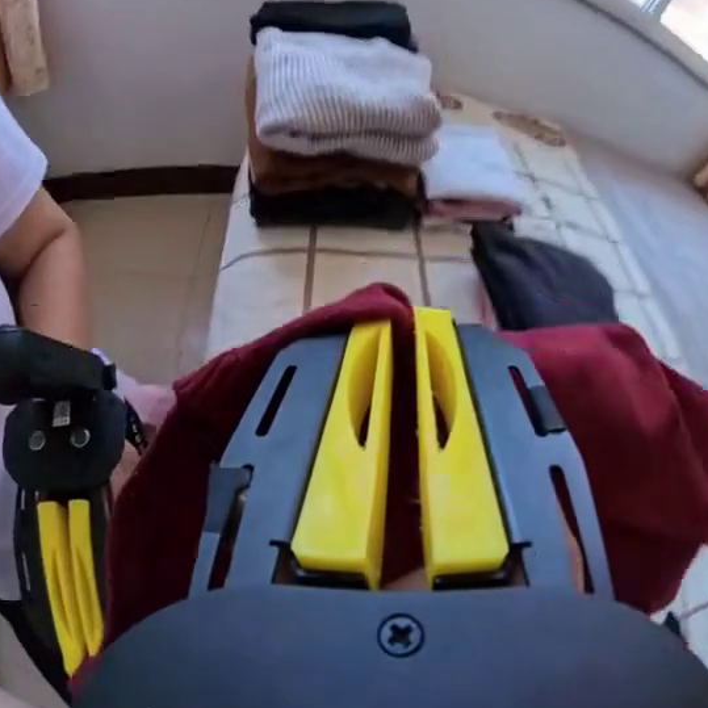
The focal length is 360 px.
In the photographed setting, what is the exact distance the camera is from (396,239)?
654mm

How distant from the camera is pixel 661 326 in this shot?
68.4cm

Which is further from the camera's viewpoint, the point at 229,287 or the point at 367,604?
the point at 229,287

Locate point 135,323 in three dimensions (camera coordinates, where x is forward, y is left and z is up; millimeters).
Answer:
(1175, 766, 105)

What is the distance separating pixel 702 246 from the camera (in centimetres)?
95.2

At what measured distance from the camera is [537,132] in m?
1.042

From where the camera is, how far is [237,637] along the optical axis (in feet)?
0.151

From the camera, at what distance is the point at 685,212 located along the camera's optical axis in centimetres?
105.1

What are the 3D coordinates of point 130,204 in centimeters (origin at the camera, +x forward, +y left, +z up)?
(144.4, 103.1, 66.8)

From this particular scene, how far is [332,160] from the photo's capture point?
0.526 metres

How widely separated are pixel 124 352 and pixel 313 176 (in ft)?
3.135

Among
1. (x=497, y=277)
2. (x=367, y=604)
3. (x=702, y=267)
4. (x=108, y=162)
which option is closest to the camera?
(x=367, y=604)

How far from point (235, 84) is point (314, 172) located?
0.971m

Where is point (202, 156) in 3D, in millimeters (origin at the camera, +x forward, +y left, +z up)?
(1356, 650, 809)

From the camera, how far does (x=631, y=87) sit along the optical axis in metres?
0.925

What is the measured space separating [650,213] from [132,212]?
81.90 inches

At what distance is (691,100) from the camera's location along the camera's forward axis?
88.8 centimetres

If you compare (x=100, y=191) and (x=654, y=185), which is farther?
(x=100, y=191)

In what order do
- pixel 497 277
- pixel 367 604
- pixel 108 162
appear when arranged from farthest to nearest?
pixel 108 162, pixel 497 277, pixel 367 604

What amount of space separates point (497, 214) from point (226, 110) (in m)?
1.140

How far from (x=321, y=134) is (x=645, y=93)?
1.461m

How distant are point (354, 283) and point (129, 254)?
1200 mm

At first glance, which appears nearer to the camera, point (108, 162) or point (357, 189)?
point (357, 189)
